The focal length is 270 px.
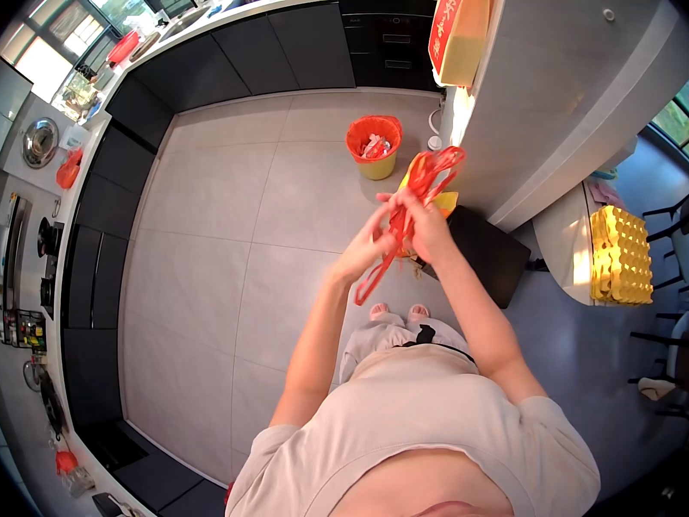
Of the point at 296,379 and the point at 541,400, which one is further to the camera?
the point at 296,379

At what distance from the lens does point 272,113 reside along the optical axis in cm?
176.4

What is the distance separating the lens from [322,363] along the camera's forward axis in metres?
0.405

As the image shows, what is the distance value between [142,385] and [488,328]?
7.360 ft

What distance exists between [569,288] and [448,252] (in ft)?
2.561

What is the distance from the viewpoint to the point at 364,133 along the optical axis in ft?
4.393

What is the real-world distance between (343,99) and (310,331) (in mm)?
1741

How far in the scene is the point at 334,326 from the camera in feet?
1.409

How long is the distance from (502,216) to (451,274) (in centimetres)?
87.5

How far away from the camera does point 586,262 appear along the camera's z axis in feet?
2.078

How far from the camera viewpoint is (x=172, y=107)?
172.6cm

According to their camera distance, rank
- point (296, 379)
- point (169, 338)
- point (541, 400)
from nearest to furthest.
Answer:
point (541, 400)
point (296, 379)
point (169, 338)

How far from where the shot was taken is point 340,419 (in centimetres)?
23.5

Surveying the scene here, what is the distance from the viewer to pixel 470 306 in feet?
1.142

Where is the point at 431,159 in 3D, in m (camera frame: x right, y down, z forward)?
(0.122, -0.140, 0.342)

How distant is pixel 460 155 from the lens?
0.349 metres

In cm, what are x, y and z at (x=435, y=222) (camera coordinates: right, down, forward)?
(12.6, -5.0, 35.1)

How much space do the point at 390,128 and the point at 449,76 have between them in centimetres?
79.5

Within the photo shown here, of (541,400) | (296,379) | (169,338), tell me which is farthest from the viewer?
(169,338)

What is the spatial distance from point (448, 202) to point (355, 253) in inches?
23.00

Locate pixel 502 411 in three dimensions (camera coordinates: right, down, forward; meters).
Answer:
(0.159, 0.158, 0.202)
